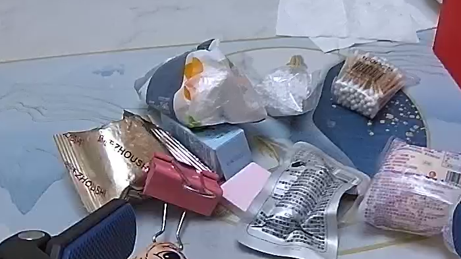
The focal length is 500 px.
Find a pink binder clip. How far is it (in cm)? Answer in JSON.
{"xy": [183, 184], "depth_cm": 32.4}
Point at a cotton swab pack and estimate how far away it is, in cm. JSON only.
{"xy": [365, 84], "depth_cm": 44.9}
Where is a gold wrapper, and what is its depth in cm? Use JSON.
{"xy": [102, 163], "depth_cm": 33.2}
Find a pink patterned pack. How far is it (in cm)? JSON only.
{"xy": [415, 190], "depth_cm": 31.9}
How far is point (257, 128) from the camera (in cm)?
42.8
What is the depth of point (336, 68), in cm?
51.1
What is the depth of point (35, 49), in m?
0.520
